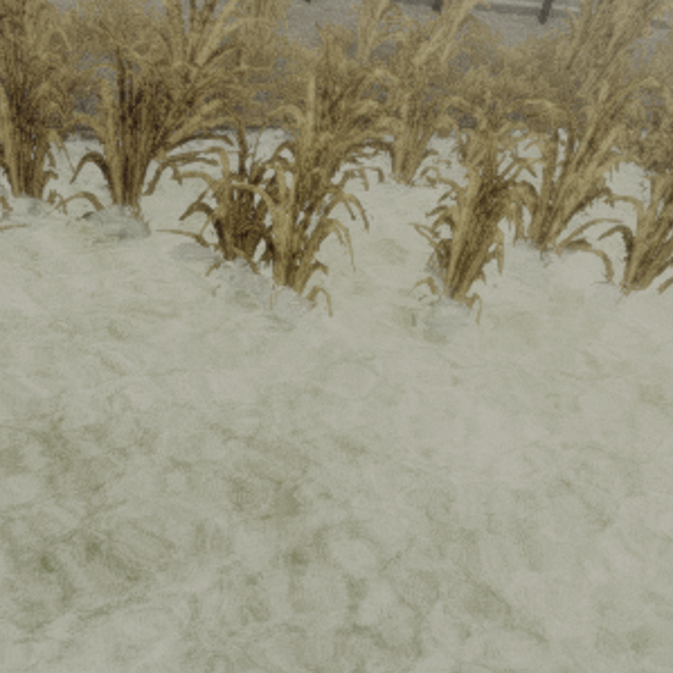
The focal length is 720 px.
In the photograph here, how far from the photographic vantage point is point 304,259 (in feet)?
15.6

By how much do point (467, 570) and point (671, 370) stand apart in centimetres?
291

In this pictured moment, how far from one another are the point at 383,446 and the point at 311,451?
0.48 metres

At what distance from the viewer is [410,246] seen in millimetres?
6693

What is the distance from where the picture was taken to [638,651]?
13.5 feet

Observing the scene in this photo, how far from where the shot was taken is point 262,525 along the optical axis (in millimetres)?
4306

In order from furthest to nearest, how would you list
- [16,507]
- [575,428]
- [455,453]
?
[575,428]
[455,453]
[16,507]

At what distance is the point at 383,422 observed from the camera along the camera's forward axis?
5030 millimetres

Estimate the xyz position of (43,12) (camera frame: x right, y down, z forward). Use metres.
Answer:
(-2.37, -2.66, 5.77)

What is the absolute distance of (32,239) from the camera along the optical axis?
216 inches

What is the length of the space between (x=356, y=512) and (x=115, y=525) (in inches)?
52.6

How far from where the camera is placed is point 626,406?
5589 millimetres

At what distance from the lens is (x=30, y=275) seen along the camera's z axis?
548 centimetres

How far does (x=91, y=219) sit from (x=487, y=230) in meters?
2.83

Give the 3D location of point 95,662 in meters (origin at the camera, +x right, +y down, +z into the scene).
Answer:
(-1.08, 1.45, 3.66)

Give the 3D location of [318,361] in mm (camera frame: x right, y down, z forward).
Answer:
(-111, 148, 5348)

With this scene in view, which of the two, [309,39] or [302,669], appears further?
[309,39]

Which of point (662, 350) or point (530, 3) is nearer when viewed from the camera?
point (662, 350)

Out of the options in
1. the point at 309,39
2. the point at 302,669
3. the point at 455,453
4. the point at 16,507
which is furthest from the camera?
the point at 309,39

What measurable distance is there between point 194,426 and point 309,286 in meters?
1.70

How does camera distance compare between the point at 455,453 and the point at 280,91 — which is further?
the point at 280,91

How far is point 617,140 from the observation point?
6.47 metres

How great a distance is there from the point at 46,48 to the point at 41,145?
6.03ft
